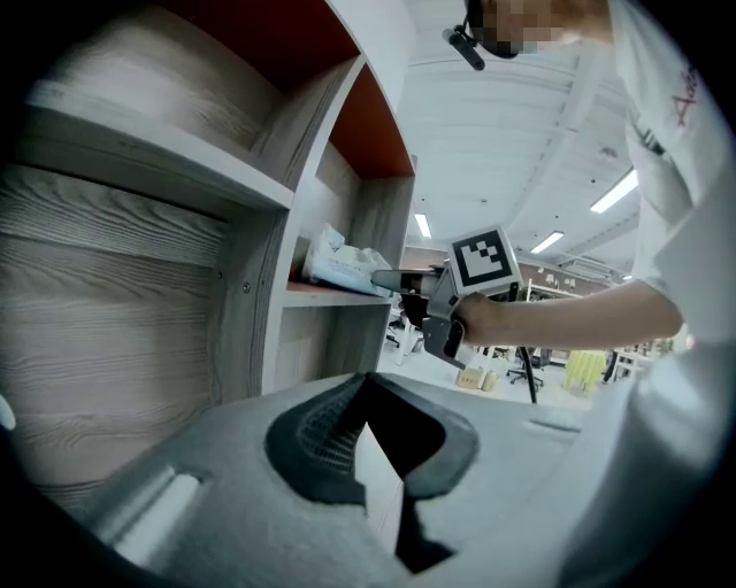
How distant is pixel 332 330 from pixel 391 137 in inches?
15.60

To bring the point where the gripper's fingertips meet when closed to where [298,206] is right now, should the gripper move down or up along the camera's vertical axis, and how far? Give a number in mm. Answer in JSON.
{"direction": "up", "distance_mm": 111}

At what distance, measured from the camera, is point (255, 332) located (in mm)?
110

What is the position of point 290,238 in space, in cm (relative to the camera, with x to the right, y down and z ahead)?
(-5.2, -3.6, 10.7)

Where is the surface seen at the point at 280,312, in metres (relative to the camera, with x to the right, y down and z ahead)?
(-0.061, 0.015, 0.111)

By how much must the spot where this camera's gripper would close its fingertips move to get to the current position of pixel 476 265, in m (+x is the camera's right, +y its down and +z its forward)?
(0.100, -0.079, 0.047)

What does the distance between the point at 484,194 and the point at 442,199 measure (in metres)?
0.76

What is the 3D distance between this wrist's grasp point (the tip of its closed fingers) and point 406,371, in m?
2.39

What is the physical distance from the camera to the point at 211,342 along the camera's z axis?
150 mm

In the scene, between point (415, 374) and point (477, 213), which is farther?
point (477, 213)

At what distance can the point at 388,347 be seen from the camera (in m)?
2.90

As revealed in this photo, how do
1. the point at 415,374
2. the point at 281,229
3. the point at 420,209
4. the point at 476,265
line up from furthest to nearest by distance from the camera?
1. the point at 420,209
2. the point at 415,374
3. the point at 476,265
4. the point at 281,229

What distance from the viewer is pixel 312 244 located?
0.769 ft

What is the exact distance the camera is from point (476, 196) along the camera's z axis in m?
2.43

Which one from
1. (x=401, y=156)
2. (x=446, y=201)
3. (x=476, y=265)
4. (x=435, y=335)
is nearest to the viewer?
(x=476, y=265)

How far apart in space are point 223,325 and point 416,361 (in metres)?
2.79

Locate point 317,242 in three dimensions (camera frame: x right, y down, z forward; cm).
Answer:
(-6.9, -6.7, 22.8)

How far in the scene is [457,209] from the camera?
2.99 metres

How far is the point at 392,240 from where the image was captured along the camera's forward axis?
33.7cm

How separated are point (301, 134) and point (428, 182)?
302.1cm

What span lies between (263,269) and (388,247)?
267 mm

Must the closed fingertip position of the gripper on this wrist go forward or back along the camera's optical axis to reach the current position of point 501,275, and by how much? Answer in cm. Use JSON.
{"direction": "forward", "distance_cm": 3.2}

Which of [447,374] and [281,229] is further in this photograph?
[447,374]

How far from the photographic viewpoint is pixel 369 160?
300mm

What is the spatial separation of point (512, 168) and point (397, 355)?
314.7 centimetres

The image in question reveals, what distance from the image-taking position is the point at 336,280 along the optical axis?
0.24m
